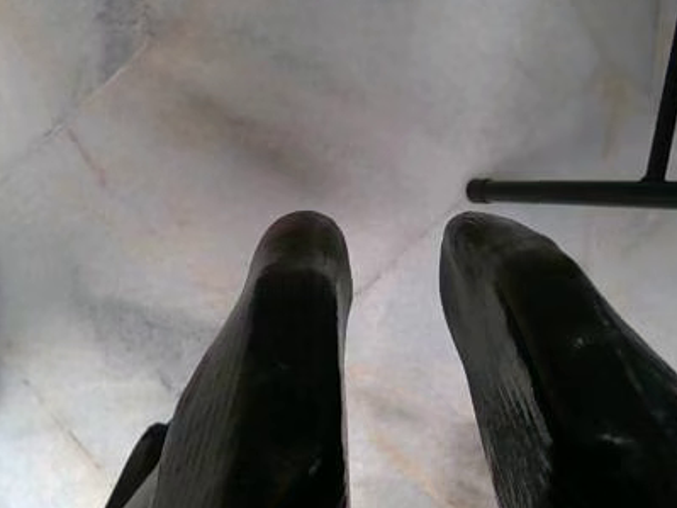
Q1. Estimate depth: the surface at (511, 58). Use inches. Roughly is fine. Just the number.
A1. 26

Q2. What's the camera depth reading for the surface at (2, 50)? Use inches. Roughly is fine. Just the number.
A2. 26

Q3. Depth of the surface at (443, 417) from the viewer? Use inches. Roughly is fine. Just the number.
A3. 26

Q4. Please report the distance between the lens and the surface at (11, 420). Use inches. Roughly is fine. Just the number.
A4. 26

